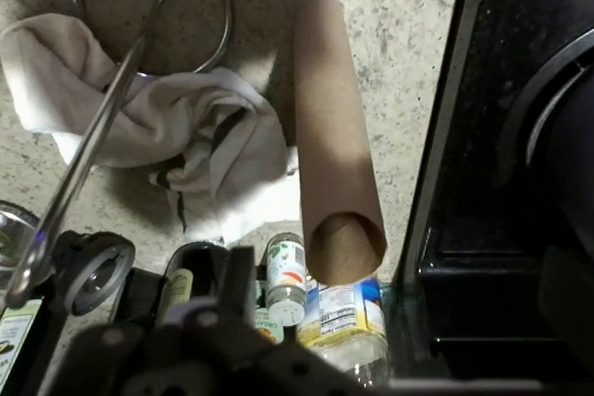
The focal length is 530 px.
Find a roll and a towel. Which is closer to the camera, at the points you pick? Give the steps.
Roll: pixel (342, 215), depth: about 26.2 cm
Towel: pixel (194, 128), depth: about 47.2 cm
Depths: 26.2 < 47.2
Closer to the camera: roll
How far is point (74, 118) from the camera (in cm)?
46.8
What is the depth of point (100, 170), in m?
0.553
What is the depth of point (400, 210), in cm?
60.4
